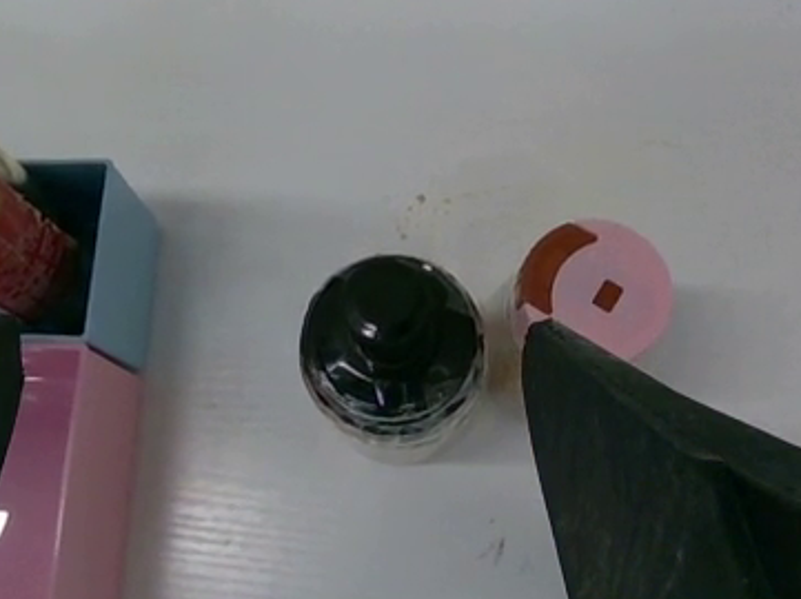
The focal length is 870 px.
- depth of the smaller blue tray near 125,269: 36.1 cm
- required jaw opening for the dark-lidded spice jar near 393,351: 5.7 cm
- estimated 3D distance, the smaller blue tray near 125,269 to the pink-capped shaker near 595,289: 18.8 cm
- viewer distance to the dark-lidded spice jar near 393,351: 24.8 cm
